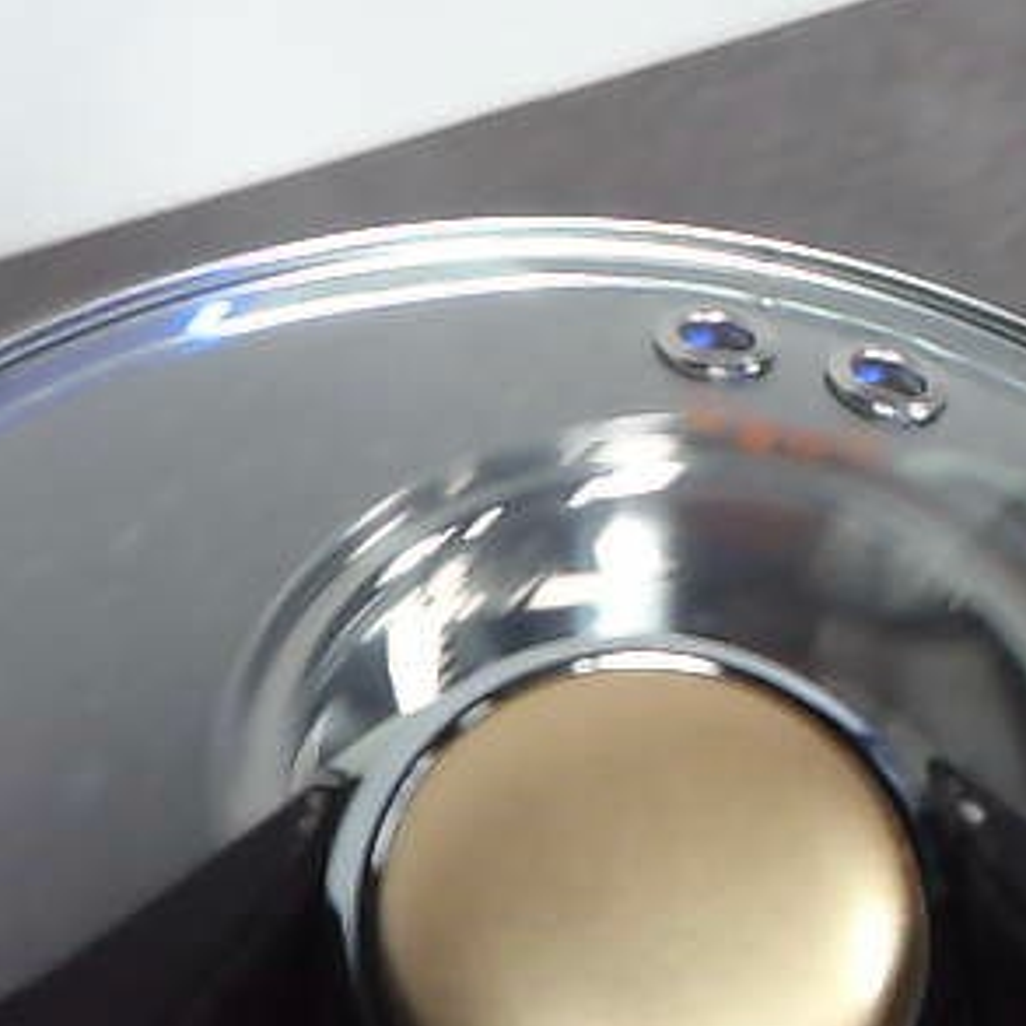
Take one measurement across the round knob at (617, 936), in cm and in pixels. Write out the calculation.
Actual size ≈ 3.4 cm
Edge pixels: (376, 936), (922, 936)
Apparent size = 922 - 376 = 546 px
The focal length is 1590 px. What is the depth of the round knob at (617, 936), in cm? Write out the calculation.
Depth = focal length * actual size / apparent size = 1590 * 3.4 / 546 = 9.9 cm
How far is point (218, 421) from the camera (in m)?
0.200
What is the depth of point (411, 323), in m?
0.214
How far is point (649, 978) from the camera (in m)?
0.096
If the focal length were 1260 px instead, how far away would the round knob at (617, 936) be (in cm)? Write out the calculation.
Depth = focal length * actual size / apparent size = 1260 * 3.4 / 546 = 7.8 cm
